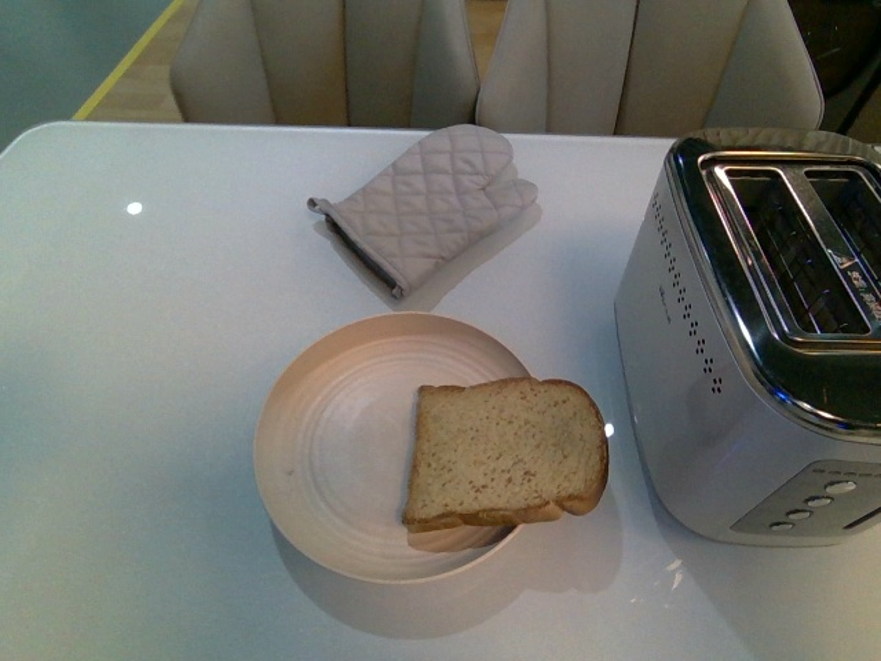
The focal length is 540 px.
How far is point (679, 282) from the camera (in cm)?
34.8
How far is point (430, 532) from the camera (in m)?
0.384
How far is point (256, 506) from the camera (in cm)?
38.5
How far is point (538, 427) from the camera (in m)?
0.393
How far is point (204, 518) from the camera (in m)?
0.414
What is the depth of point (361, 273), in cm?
57.5
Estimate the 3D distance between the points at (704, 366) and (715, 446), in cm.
5.6
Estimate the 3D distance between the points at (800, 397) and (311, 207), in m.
0.511
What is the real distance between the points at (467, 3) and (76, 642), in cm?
86.9
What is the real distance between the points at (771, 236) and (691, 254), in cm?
8.7
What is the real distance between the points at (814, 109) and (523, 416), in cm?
70.7
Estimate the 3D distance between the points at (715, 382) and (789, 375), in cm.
4.3
